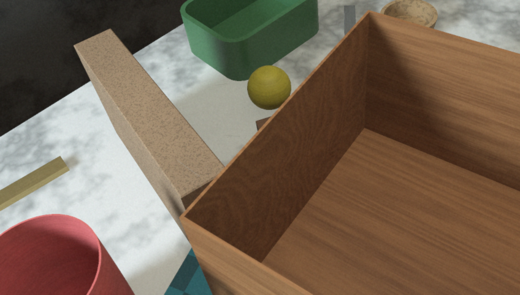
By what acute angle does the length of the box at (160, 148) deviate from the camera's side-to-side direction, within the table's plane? 57 degrees
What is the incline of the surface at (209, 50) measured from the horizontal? 90 degrees
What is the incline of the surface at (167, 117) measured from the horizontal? 0 degrees
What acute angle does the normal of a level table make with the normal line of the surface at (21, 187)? 0 degrees
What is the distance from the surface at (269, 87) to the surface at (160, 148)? 15.4 centimetres
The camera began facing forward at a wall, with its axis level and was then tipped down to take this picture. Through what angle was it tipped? 49 degrees
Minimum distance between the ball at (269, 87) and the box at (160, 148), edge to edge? 8.1 centimetres
